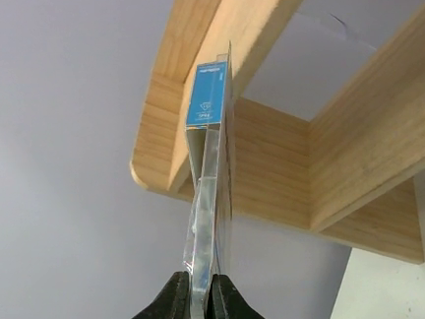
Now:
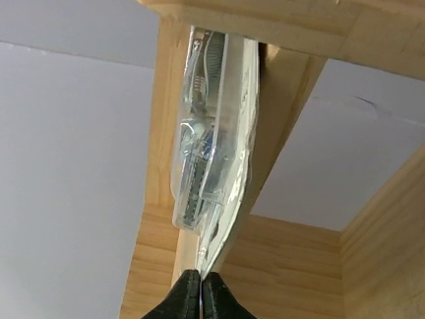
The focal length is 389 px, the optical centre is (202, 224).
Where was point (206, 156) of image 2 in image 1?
moved
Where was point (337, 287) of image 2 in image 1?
[305, 162]
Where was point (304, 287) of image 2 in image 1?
[280, 158]
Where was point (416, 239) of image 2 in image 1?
[375, 108]
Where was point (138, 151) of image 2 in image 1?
[138, 35]
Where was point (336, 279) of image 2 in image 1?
[304, 155]
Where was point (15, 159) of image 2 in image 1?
[18, 24]
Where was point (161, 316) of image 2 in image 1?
on the gripper
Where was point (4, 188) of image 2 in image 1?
[6, 52]
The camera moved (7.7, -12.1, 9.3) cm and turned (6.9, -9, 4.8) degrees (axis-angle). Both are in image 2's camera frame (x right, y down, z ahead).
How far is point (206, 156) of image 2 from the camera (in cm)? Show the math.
In image 1: it moved, so can't triangulate
Estimated depth: about 13.1 cm
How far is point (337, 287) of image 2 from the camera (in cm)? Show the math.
In image 1: (305, 162)
Lens distortion: small
With the camera's turn undone = (305, 162) rotated by (-6.9, 9, -4.8) degrees = (368, 196)
Shift in y = 196 - 287 = -91 px
Pixels from centre = 196 - 224 = -28 px
Depth = (focal length * move down - pixels from centre * move ahead) / shift = (389 * (-12.1) - (-28) * 9.3) / (-91) = (-4706.9 - (-260.4)) / (-91) = -4446.5 / (-91) = 48.9 cm
